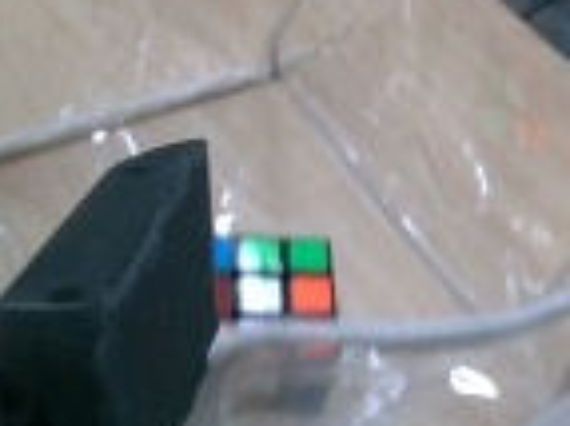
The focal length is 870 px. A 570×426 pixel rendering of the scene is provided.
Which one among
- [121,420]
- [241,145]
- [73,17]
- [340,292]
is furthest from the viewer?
[73,17]

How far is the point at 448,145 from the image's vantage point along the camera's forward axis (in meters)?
0.473

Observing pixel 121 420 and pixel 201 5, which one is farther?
pixel 201 5

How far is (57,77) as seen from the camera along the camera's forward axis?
0.455m

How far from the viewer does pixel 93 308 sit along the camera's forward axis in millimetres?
70

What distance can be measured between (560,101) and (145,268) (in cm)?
48.2

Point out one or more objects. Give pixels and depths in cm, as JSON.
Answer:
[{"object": "cube", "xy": [273, 272], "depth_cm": 32.9}]

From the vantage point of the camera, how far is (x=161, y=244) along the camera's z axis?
0.269 ft

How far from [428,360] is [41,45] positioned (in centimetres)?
25.7

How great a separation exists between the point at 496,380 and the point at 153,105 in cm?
21.5

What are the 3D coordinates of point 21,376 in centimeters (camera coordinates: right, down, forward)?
(-2.0, 1.3, 7.2)

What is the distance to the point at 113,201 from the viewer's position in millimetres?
88

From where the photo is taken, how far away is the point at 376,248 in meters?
0.418

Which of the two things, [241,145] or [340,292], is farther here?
[241,145]

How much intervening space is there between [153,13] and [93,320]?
17.64 inches

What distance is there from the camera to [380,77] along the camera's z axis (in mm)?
500

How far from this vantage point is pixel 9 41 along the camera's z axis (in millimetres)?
464

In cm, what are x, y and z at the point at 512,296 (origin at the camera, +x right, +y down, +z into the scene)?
(10.9, 4.0, 41.1)
